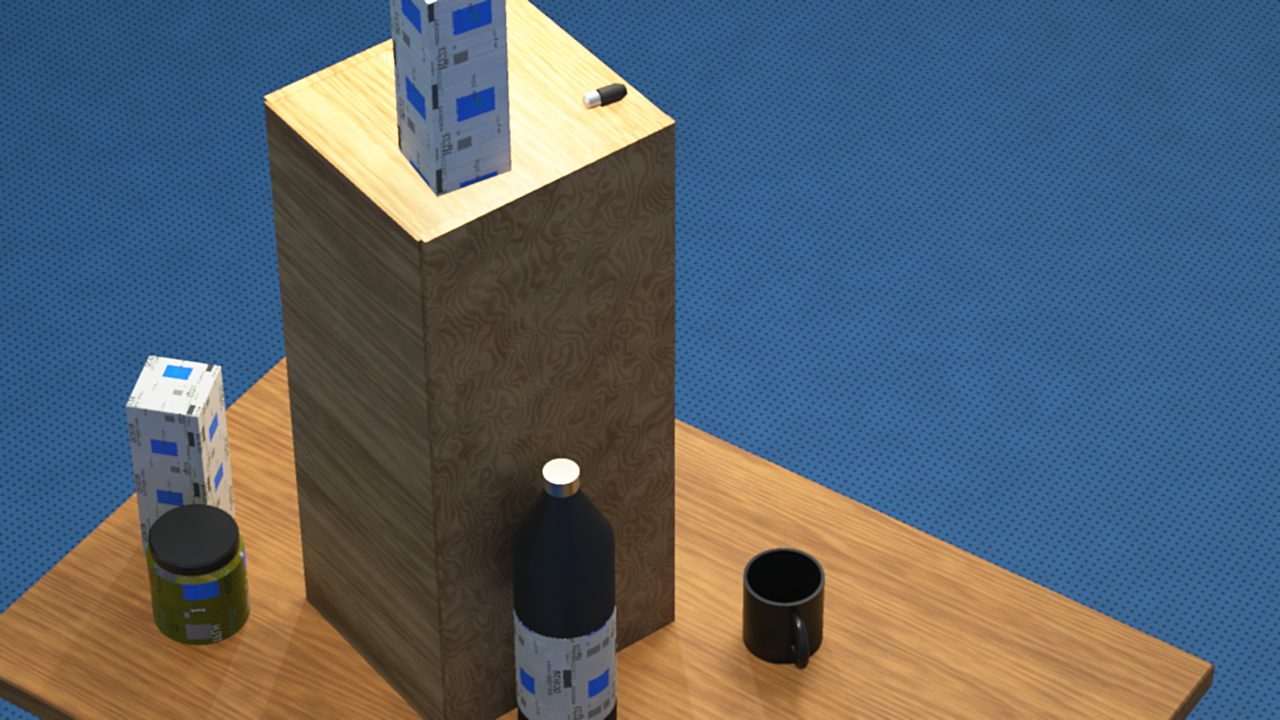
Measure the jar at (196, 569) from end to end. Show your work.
Physical size: about 12.7 cm
Edges: (190, 504), (204, 644)
Size in pixels = sqrt((204 - 190)^2 + (644 - 504)^2) = 141 px
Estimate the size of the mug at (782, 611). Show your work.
Physical size: about 10.4 cm
Edges: (782, 664), (784, 548)
Size in pixels = sqrt((784 - 782)^2 + (664 - 548)^2) = 116 px
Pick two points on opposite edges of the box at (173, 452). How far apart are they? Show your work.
Physical size: about 9.3 cm
Edges: (132, 457), (228, 447)
Size in pixels = sqrt((228 - 132)^2 + (457 - 447)^2) = 97 px
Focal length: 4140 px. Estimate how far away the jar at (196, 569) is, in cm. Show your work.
Distance = focal length * physical size / size in pixels = 4140 * 12.7 / 141 = 372.9 cm
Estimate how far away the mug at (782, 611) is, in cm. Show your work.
Distance = focal length * physical size / size in pixels = 4140 * 10.4 / 116 = 371.2 cm
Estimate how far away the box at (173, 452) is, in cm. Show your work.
Distance = focal length * physical size / size in pixels = 4140 * 9.3 / 97 = 396.9 cm
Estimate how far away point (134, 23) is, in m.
5.45
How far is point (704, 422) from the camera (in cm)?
487.3
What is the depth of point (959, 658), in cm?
372.5
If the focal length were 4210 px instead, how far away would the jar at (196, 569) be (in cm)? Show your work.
Distance = focal length * physical size / size in pixels = 4210 * 12.7 / 141 = 379.2 cm
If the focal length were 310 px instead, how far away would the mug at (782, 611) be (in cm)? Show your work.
Distance = focal length * physical size / size in pixels = 310 * 10.4 / 116 = 27.8 cm
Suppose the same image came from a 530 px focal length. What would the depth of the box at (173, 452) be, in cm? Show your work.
Distance = focal length * physical size / size in pixels = 530 * 9.3 / 97 = 50.8 cm
